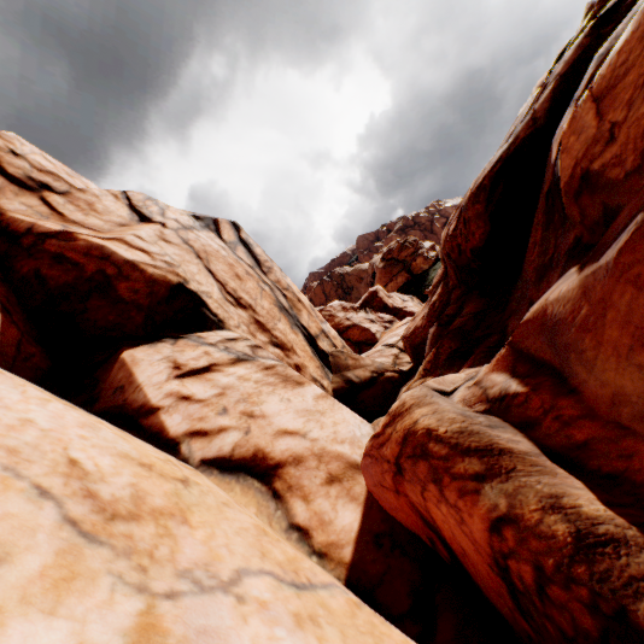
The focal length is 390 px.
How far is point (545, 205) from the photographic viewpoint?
25.6 ft

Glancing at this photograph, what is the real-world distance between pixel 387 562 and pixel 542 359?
370 cm

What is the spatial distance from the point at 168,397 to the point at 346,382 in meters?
10.8

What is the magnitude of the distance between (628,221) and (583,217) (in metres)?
1.99

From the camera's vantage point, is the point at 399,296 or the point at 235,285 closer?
the point at 235,285

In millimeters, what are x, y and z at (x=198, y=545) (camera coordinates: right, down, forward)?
(-1194, 2165, 3591)

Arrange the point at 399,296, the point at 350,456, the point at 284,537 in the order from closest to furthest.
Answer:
the point at 284,537 < the point at 350,456 < the point at 399,296

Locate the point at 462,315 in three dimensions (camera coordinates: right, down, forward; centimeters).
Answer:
(453, -18, 1258)

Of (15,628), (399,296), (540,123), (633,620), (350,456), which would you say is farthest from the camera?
(399,296)

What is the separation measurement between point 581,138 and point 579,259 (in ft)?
5.55

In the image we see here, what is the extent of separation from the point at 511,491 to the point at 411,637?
8.25 feet

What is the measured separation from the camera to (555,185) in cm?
720

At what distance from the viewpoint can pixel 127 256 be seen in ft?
38.1

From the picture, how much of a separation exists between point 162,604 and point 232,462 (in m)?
4.78

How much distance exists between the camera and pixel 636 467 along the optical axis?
3.72 m

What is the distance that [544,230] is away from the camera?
797 centimetres

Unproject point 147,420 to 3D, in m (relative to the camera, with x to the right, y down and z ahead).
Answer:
(-3.86, 2.19, 8.37)

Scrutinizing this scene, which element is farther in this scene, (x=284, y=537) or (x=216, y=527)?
(x=284, y=537)

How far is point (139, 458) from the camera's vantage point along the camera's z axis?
464 centimetres

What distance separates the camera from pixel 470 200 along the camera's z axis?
10.7m

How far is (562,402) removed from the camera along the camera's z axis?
463 centimetres

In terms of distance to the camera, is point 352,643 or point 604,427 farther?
point 604,427

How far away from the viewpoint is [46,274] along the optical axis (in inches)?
423
